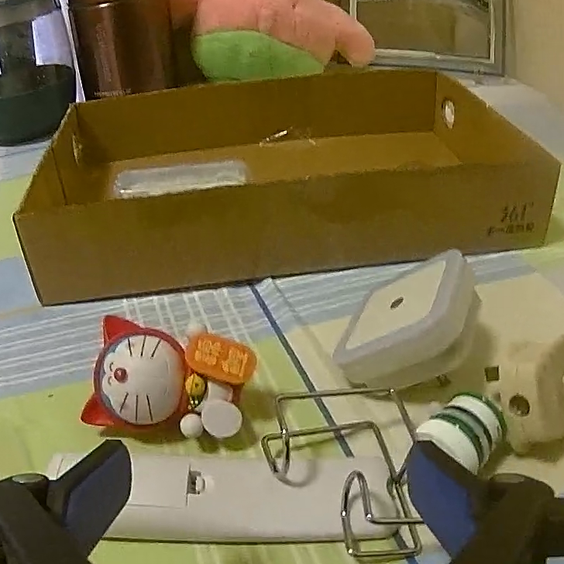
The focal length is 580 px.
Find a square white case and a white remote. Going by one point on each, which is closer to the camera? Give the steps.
Square white case: pixel (406, 321), depth ≈ 24.0 cm
White remote: pixel (242, 499), depth ≈ 21.4 cm
Comparison: 21.4 < 24.0
Closer to the camera: white remote
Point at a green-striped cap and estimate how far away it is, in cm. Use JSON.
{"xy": [465, 426], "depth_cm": 21.3}
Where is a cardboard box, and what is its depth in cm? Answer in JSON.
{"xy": [287, 235], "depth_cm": 32.9}
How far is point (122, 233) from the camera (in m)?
0.31
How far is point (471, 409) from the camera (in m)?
0.22
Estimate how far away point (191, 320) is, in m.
0.32
